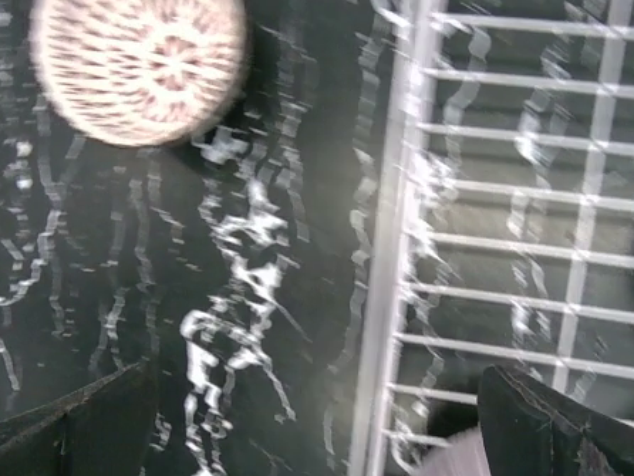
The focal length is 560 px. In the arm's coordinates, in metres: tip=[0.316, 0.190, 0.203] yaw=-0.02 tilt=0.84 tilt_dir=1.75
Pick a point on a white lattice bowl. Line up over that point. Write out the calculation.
White lattice bowl: pixel (137, 44)
Going straight down, the gripper lands at: (391, 321)
Gap right in the picture: about -0.146 m
Gap up in the picture: about 0.160 m
Picture right, in the arm's axes = (cos(yaw), sin(yaw)) = (cos(-0.02), sin(-0.02)) = (1.000, -0.020)
Picture up, in the arm's axes = (-sin(yaw), cos(yaw)) = (0.020, 1.000)
Move = gap right * picture right + gap up * picture up = -0.146 * (1.000, -0.020) + 0.160 * (0.020, 1.000) = (-0.143, 0.163) m
Goal = tip + move = (0.316, 0.190) + (-0.143, 0.163) = (0.173, 0.353) m
Length of the move = sqrt((-0.143)^2 + 0.163^2) = 0.217 m
Lined up before the move (within 0.02 m)? 0.217 >= 0.02, so no
